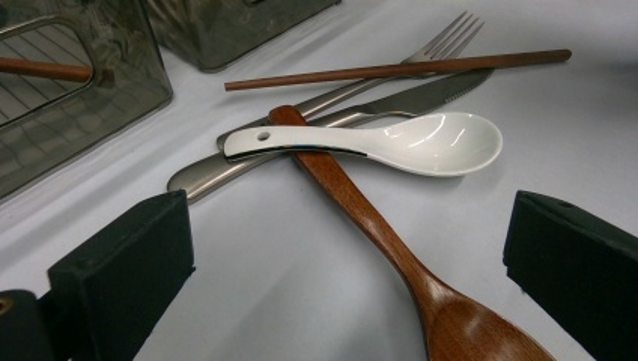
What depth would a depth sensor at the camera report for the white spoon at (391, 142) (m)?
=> 0.16
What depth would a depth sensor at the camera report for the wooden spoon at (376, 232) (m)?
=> 0.13
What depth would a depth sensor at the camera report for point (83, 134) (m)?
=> 0.16
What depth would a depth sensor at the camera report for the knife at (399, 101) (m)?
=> 0.20
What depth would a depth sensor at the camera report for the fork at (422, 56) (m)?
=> 0.23
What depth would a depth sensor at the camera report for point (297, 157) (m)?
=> 0.16
